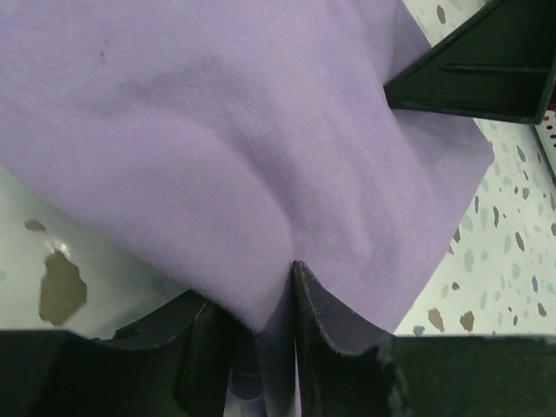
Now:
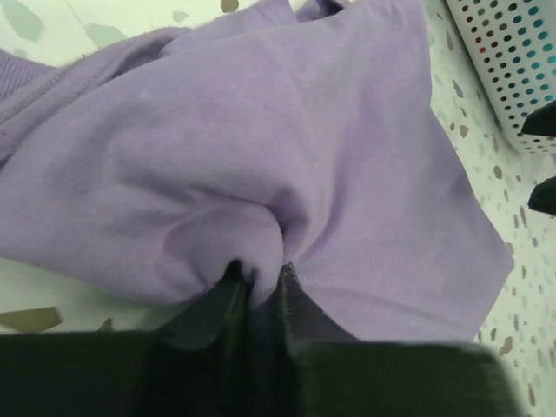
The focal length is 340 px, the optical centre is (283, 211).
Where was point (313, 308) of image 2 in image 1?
on the gripper
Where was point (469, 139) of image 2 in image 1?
[530, 200]
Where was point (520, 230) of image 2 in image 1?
out of view
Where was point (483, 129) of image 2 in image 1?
[542, 188]
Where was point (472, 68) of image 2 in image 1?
[533, 131]
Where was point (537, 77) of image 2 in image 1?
out of view
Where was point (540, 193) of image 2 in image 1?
moved
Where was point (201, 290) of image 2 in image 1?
on the gripper
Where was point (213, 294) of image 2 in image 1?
on the gripper
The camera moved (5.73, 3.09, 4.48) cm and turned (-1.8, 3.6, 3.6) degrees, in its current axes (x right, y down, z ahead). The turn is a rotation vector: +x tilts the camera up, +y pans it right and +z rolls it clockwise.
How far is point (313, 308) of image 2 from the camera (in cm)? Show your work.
Match in image 1: it moves with the camera, so can't triangulate
Estimated depth ≈ 9.1 cm
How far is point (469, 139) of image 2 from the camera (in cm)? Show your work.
Match in image 1: (530, 200)
Lens distortion: small
Without the rotation = (530, 200) rotated by (1.8, -3.6, -3.6) degrees = (498, 176)
Parallax in y = 176 - 139 = 37 px
Pixels from centre = 176 - 211 = -35 px
Depth = (focal length × move down - pixels from centre × move ahead) / parallax = (340 × 3.09 - (-35) × 4.48) / 37 = (1050.6 - (-156.8)) / 37 = 1207.4 / 37 = 32.6 cm
